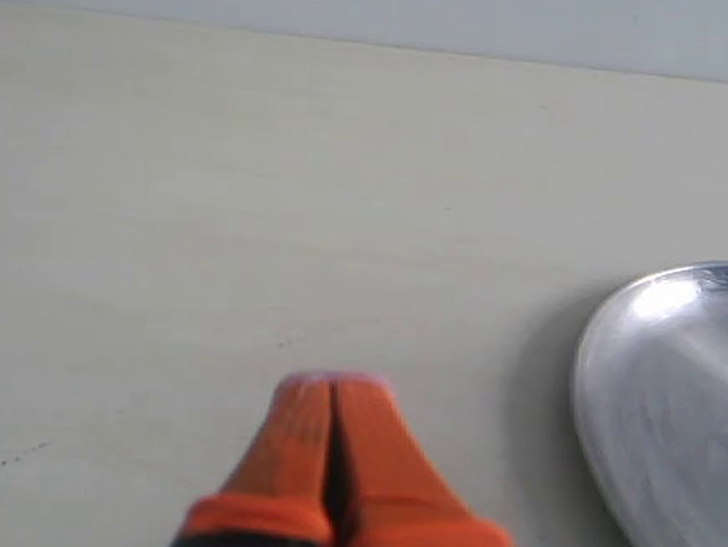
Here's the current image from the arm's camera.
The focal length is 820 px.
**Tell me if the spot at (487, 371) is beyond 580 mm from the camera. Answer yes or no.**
no

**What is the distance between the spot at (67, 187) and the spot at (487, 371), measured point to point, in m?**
I get 0.250 m.

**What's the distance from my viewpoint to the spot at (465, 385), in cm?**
37.3 cm, roughly.

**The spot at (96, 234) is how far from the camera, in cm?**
The spot at (96, 234) sits about 42.5 cm away.

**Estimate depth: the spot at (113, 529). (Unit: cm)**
29.7 cm.

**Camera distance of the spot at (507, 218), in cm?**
Estimated at 48.2 cm.

